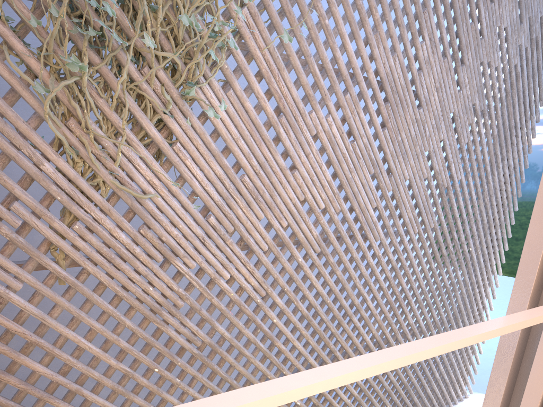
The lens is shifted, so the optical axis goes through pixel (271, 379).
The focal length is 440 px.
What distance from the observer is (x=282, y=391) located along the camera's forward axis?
0.24m

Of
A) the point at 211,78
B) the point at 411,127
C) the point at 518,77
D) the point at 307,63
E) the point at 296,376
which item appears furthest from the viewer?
the point at 518,77

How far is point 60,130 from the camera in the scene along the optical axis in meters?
1.35

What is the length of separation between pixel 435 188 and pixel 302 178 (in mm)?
1216

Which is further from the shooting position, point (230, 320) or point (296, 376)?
point (230, 320)

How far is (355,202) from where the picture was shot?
2.36 m

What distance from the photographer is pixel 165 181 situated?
1.62 m

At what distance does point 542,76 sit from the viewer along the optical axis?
10.9ft

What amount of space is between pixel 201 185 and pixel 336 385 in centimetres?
170

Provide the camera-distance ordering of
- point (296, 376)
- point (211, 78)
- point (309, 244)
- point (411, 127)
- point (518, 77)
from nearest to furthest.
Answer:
point (296, 376) < point (211, 78) < point (309, 244) < point (411, 127) < point (518, 77)

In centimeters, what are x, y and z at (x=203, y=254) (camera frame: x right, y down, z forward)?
(-29, -53, 184)

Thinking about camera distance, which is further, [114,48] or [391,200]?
[391,200]

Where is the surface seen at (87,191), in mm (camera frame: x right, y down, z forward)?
(-614, -626, 1453)

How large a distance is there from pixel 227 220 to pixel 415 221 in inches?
59.9

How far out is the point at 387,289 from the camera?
9.36ft

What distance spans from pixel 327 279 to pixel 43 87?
154cm

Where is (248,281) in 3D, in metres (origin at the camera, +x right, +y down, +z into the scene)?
(-0.11, -0.46, 2.06)

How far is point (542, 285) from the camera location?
1.53ft

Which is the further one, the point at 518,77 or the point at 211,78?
the point at 518,77

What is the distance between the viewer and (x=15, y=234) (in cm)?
136

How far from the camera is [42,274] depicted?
273 centimetres

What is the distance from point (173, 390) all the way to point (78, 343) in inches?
20.7

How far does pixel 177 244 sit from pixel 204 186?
0.26 metres
